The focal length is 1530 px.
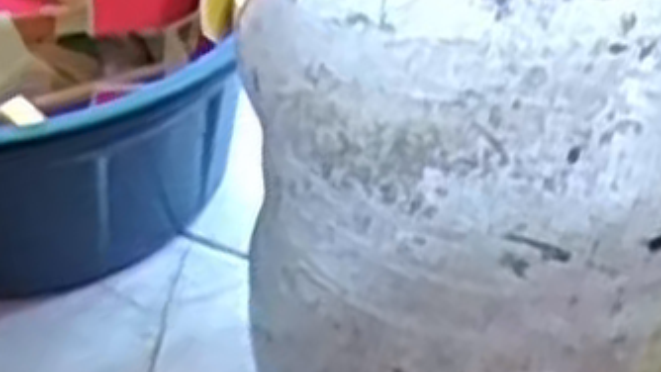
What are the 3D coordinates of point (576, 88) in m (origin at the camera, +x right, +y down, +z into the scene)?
(0.085, -0.034, 0.532)

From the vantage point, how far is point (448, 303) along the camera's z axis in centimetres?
60.4

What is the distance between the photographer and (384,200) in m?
0.579

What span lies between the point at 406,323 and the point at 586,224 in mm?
90

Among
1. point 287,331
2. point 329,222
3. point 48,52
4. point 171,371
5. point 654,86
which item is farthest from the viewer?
point 48,52

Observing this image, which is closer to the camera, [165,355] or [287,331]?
[287,331]

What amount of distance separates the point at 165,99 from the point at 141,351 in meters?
0.152

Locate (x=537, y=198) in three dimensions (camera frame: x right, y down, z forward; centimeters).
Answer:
(7.5, 0.5, 55.9)

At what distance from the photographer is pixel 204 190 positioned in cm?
93.7

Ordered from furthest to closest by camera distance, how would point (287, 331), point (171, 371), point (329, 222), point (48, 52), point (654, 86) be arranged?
point (48, 52) > point (171, 371) > point (287, 331) > point (329, 222) > point (654, 86)

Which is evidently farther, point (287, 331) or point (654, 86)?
point (287, 331)

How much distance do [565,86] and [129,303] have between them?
1.359 feet

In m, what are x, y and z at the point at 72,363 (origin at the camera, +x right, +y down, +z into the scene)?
(-0.142, 0.098, 0.839)

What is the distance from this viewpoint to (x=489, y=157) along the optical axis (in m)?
0.548

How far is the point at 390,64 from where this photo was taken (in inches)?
21.63

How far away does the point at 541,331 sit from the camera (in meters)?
0.610

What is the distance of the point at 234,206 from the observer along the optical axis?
3.089 feet

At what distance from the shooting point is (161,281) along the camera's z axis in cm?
89.8

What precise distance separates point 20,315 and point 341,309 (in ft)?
0.976

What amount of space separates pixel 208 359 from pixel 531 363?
252 mm

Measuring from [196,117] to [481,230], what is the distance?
1.155ft

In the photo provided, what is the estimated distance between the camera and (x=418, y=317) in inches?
24.20

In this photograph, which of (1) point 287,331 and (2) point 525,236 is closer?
(2) point 525,236
